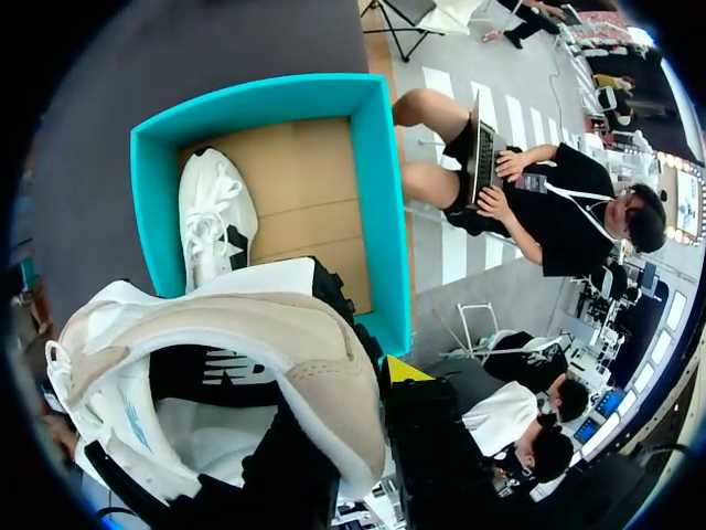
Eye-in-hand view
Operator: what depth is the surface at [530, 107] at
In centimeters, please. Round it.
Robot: 136 centimeters
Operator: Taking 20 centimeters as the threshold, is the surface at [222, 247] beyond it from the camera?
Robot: yes
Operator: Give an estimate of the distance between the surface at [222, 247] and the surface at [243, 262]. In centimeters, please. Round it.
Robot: 4 centimeters
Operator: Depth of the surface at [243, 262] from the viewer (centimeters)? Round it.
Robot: 27 centimeters
